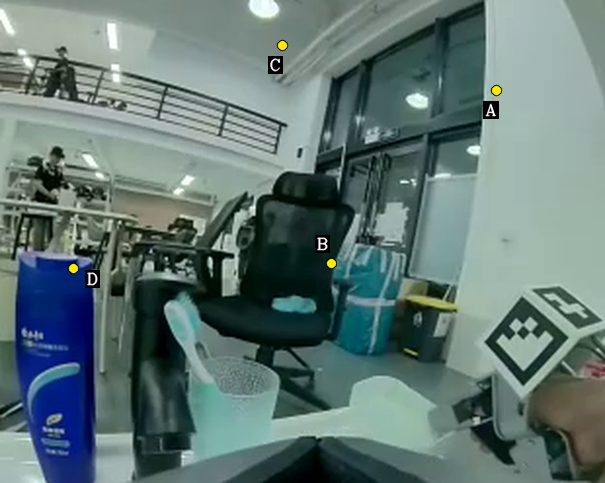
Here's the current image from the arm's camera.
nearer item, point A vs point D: Point D
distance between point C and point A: 4.38 m
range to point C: 5.36 m
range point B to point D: 1.26 m
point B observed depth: 1.38 m
